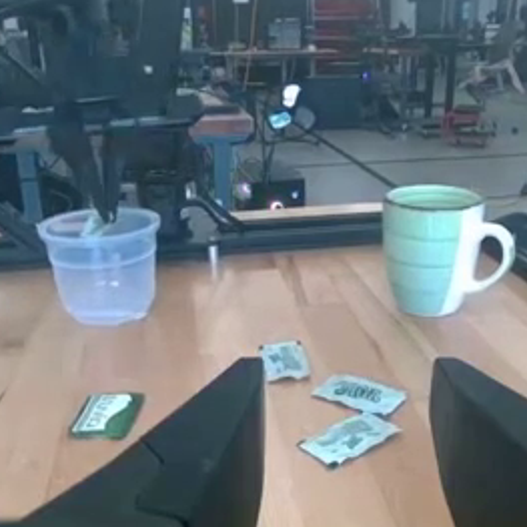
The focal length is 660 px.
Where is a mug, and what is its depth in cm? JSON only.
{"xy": [435, 215], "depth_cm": 54.4}
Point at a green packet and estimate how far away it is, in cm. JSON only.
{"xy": [109, 409], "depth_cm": 45.4}
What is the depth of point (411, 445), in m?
0.411
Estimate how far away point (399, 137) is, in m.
4.881
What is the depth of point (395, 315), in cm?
59.7
